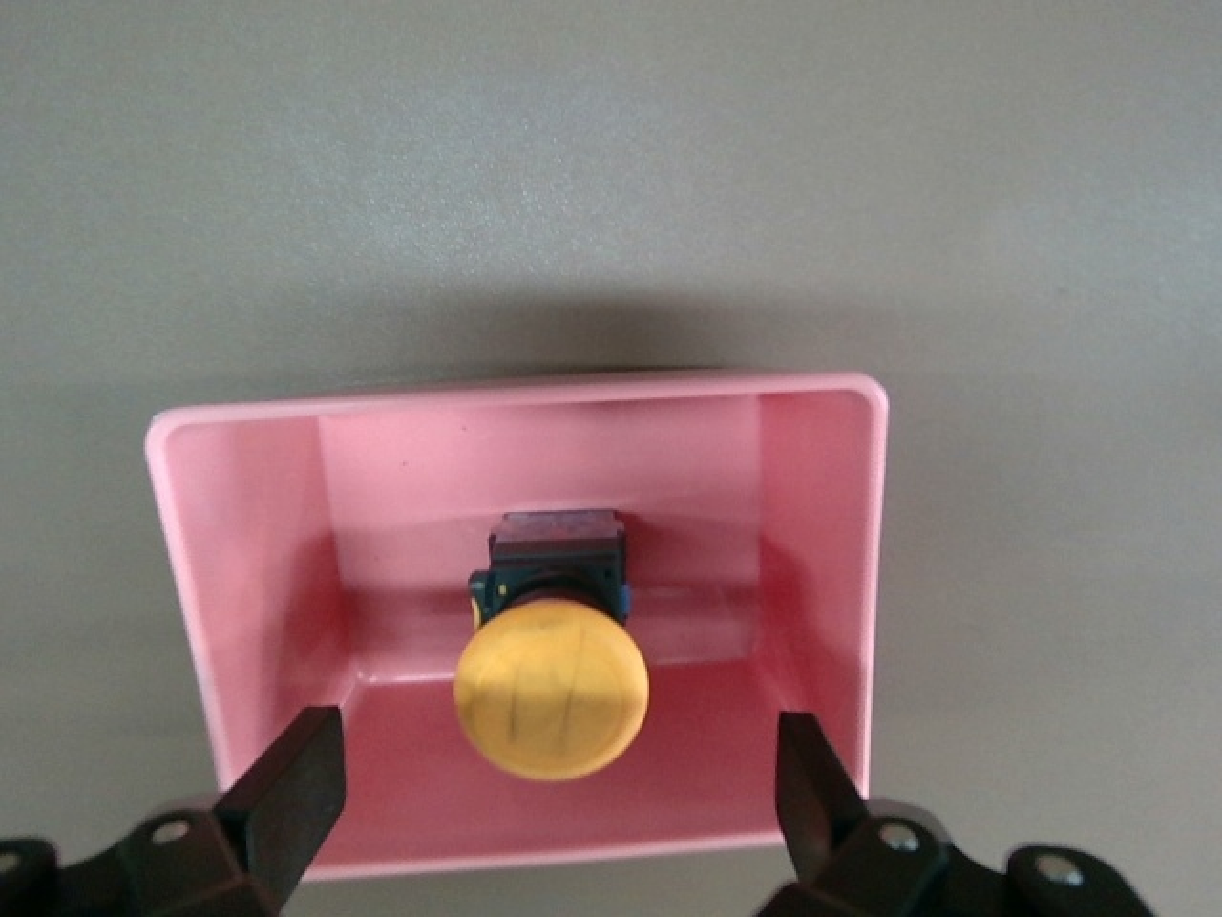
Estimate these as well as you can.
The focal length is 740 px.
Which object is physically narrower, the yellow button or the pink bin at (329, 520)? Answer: the yellow button
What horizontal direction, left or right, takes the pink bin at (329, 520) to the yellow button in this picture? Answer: right
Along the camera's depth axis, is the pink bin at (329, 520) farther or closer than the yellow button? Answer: farther
